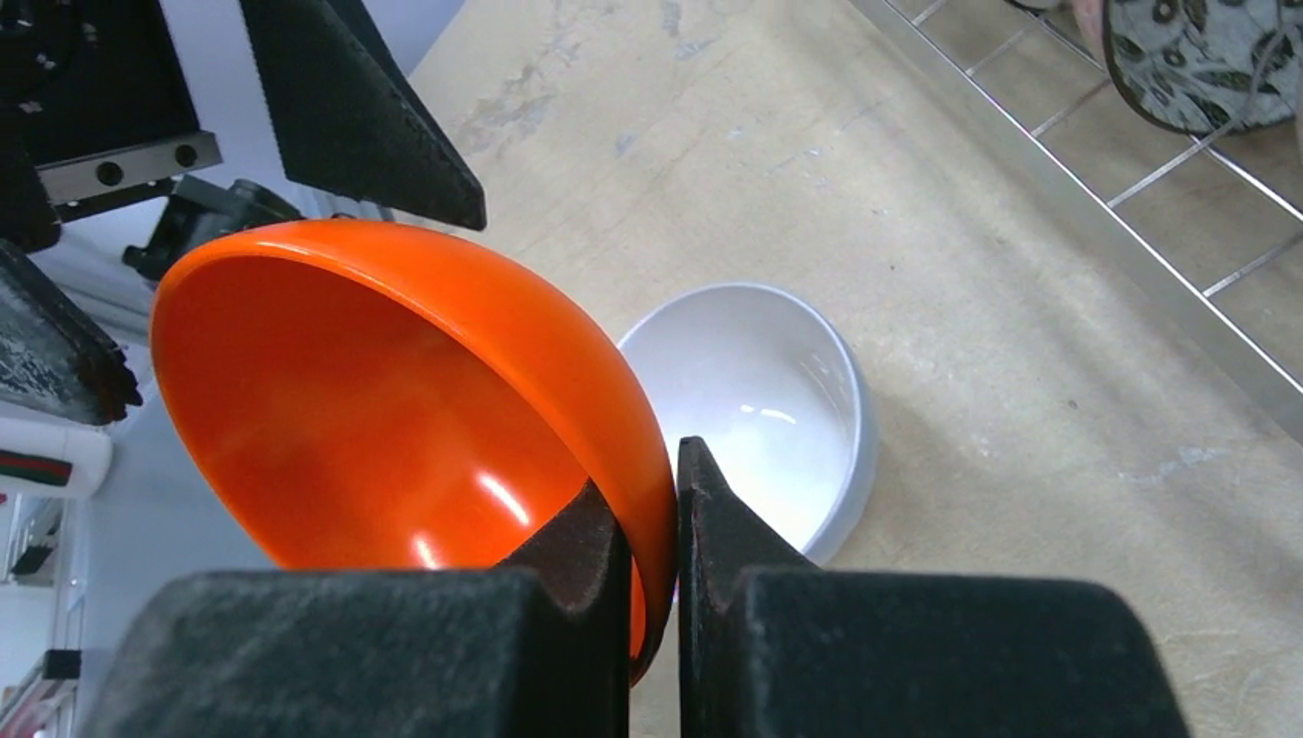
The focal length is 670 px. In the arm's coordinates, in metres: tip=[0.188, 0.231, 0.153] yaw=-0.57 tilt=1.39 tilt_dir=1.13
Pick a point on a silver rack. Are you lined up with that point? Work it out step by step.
Silver rack: pixel (1268, 383)
Going straight down, the gripper lands at: (656, 448)
Gap right in the picture ≈ 0.127 m
Gap up in the picture ≈ 0.034 m
Picture right, in the arm's axes = (cos(yaw), sin(yaw)) = (cos(-0.57), sin(-0.57)) = (0.842, -0.540)
Picture up, in the arm's axes = (-sin(yaw), cos(yaw)) = (0.540, 0.842)
Move = gap right × picture right + gap up × picture up = 0.127 × (0.842, -0.540) + 0.034 × (0.540, 0.842) = (0.125, -0.040) m
Goal = tip + move = (0.188, 0.231) + (0.125, -0.040) = (0.313, 0.191) m
Distance to move = √(0.125² + (-0.040)²) = 0.131 m
Lined up (within 0.02 m)? 0.131 ≥ 0.02, so no
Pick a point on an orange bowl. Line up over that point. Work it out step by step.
Orange bowl: pixel (404, 398)
Going straight down, the gripper lands at: (656, 448)
Gap right in the picture ≈ -0.057 m
Gap up in the picture ≈ 0.016 m
Picture right, in the arm's axes = (cos(yaw), sin(yaw)) = (cos(-0.57), sin(-0.57)) = (0.842, -0.540)
Picture up, in the arm's axes = (-sin(yaw), cos(yaw)) = (0.540, 0.842)
Move = gap right × picture right + gap up × picture up = -0.057 × (0.842, -0.540) + 0.016 × (0.540, 0.842) = (-0.039, 0.044) m
Goal = tip + move = (0.188, 0.231) + (-0.039, 0.044) = (0.149, 0.275) m
Distance to move = √((-0.039)² + 0.044²) = 0.059 m
Lined up before the move (within 0.02 m)? 0.059 ≥ 0.02, so no
